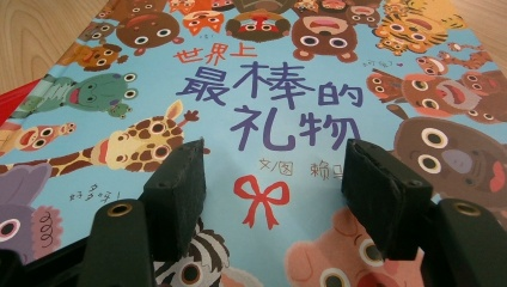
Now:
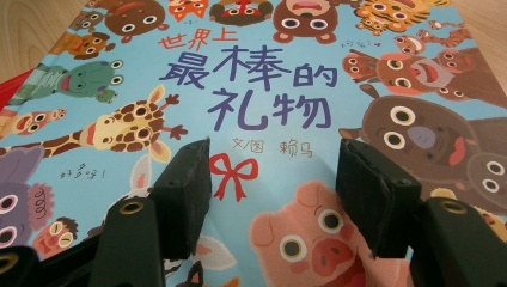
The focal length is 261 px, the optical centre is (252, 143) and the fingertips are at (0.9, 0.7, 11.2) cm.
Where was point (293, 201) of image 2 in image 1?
[330, 229]
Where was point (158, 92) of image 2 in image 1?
[175, 108]
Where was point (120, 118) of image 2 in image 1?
[135, 135]
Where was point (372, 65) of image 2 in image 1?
[397, 85]
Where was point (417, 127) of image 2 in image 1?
[452, 150]
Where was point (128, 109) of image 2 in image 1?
[144, 125]
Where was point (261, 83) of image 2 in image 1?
[284, 101]
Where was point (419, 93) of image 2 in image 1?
[448, 115]
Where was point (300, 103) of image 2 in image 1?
[327, 123]
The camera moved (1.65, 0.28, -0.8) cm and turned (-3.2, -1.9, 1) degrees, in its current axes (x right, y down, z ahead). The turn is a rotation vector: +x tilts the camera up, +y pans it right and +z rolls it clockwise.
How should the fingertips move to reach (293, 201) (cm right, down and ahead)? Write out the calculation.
Same point in image 1: (330, 229)
Lens distortion: small
Without the rotation = (330, 229) rotated by (3.2, 1.9, -1) degrees = (340, 212)
Parallax in x = 340 - 293 = 47 px
Pixels from centre = 340 - 252 = 88 px
Depth = (focal length * move right - pixels from centre * move ahead) / parallax = (261 * 1.65 - 88 * (-0.8)) / 47 = (430.65 - (-70.4)) / 47 = 501.05 / 47 = 10.7 cm
Right of the camera = (x - centre x) * depth / focal length = (293 - 252) * 10.7 / 261 = 1.7 cm
Down from the camera = (y - centre y) * depth / focal length = (201 - 143) * 10.7 / 261 = 2.4 cm
Offset = (right, down, depth) - fingertips = (1.7, 2.4, 10.7) - (0.9, 0.7, 11.2) = (0.8, 1.7, -0.5) cm
Between the fingers? maybe
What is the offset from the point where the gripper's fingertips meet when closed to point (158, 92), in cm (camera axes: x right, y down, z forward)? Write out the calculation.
Same point in image 1: (175, 108)
Lens distortion: small
Without the rotation = (175, 108) rotated by (3.2, 1.9, -1) degrees = (183, 95)
Parallax in x = 183 - 158 = 25 px
Pixels from centre = 183 - 252 = -69 px
Depth = (focal length * move right - pixels from centre * move ahead) / parallax = (261 * 1.65 - (-69) * (-0.8)) / 25 = (430.65 - 55.2) / 25 = 375.45 / 25 = 15.0 cm
Right of the camera = (x - centre x) * depth / focal length = (158 - 252) * 15.0 / 261 = -5.4 cm
Down from the camera = (y - centre y) * depth / focal length = (92 - 143) * 15.0 / 261 = -2.9 cm
Offset = (right, down, depth) - fingertips = (-5.4, -2.9, 15.0) - (0.9, 0.7, 11.2) = (-6.3, -3.6, 3.8) cm
Between the fingers? no
